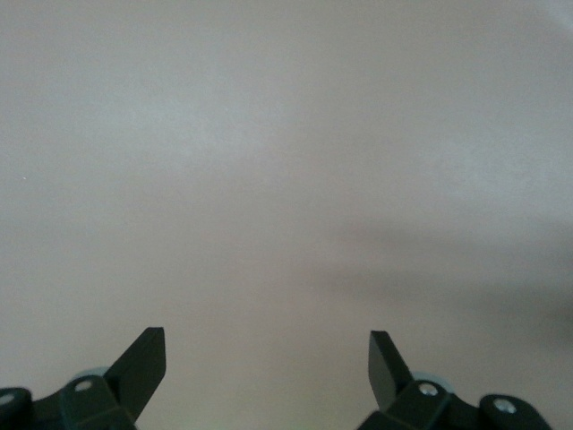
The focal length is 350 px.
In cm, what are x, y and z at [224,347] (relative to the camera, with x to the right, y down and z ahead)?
(-12.2, 24.1, 65.1)

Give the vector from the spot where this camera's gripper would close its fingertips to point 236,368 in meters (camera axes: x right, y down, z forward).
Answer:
(-0.089, 0.221, 0.491)

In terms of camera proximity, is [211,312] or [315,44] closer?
[315,44]

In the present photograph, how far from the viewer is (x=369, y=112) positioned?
0.596m

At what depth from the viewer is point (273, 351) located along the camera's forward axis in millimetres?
649

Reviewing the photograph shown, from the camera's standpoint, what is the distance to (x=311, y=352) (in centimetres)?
64.7

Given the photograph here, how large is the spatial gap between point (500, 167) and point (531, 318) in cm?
28.4

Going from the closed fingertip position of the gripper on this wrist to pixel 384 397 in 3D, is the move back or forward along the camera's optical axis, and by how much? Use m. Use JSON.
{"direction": "back", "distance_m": 0.034}

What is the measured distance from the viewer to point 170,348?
65.4cm

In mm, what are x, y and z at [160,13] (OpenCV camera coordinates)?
(-219, -350, 587)

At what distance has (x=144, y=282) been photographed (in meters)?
0.640

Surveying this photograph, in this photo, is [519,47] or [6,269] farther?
[6,269]

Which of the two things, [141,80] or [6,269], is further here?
[6,269]

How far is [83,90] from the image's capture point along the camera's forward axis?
1.982 ft

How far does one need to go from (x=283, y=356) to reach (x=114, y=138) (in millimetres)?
501

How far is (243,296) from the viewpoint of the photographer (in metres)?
0.638

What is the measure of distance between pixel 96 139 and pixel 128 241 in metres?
0.190

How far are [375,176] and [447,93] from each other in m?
0.185

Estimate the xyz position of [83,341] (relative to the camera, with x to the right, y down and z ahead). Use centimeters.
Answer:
(-39.2, 23.4, 65.6)

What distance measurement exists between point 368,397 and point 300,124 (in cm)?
52.2

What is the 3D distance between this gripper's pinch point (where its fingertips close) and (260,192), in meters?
0.467

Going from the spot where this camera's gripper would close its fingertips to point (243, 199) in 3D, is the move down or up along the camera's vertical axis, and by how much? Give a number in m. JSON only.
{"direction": "up", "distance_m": 0.097}

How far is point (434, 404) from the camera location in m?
0.098

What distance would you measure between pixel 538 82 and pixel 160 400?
35.19 inches

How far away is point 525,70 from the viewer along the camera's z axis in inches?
22.90
